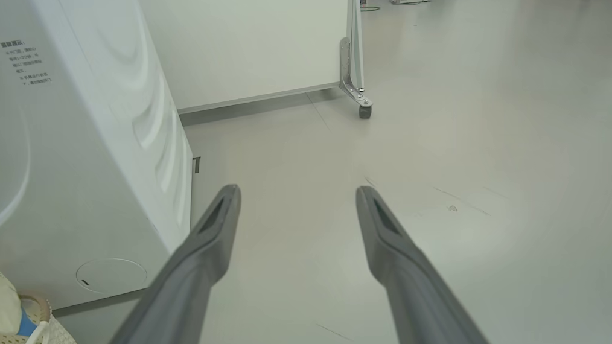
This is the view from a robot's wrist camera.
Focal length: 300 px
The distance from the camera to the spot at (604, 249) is 58.3 cm.
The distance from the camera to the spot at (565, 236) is 61.1 cm.
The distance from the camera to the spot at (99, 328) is 49.0 cm.
